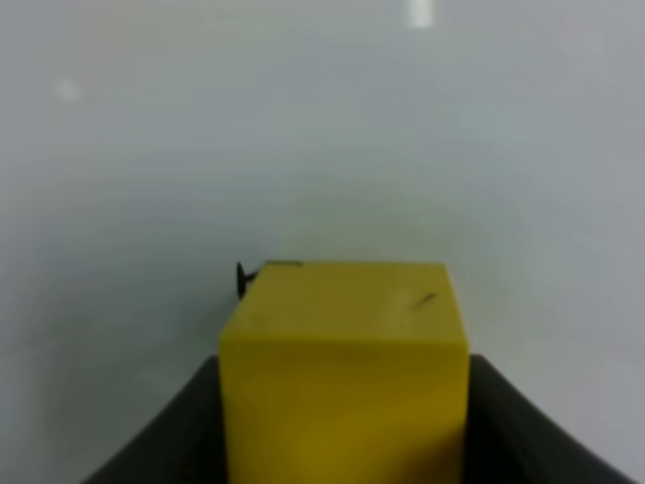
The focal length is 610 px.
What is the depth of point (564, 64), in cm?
13.6
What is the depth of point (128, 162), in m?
0.15
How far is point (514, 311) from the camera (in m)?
0.15
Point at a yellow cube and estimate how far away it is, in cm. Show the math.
Pixel: (344, 357)
Edges: (221, 373), (468, 373)
Apparent span = 468 - 221 = 247 px
Real span ≈ 3.9 cm
Distance = focal length · real span / apparent span = 610 · 3.9 / 247 = 9.6 cm
